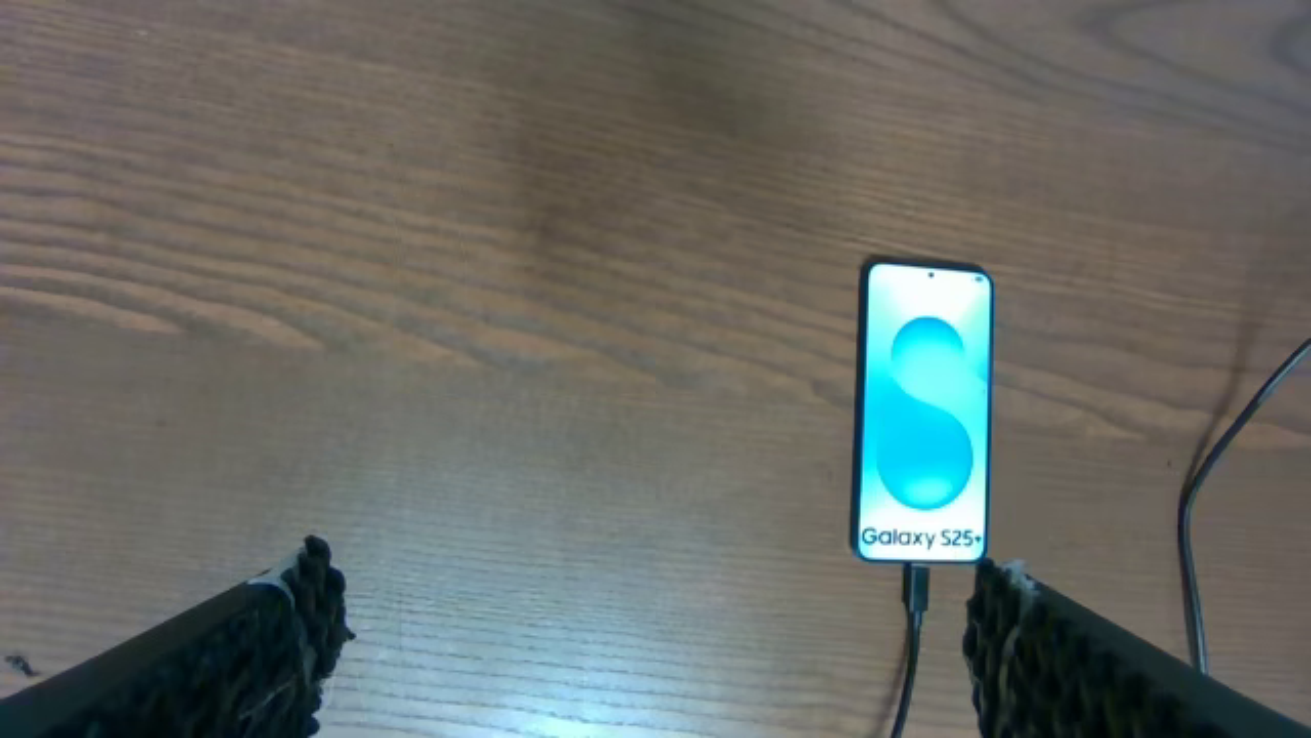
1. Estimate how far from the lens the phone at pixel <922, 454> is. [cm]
35.1
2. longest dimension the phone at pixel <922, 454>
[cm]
15.8
